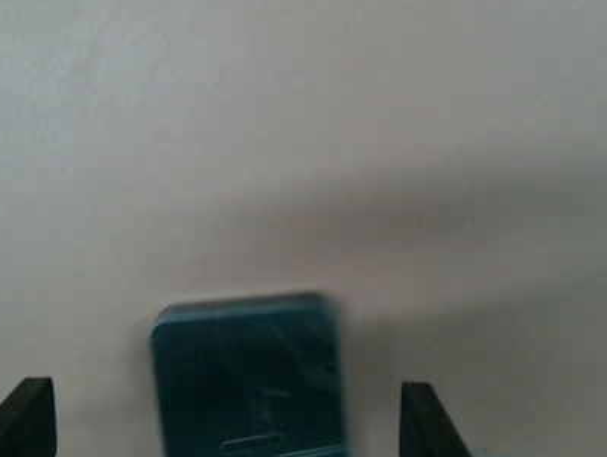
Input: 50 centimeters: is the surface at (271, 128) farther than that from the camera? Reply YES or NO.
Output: NO.
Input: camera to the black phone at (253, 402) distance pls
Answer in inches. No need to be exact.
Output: 9
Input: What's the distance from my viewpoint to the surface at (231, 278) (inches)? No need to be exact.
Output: 9
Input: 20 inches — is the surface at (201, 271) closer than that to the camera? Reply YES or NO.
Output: YES.
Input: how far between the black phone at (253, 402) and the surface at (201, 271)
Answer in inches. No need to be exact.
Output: 2
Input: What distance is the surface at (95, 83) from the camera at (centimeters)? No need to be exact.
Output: 22
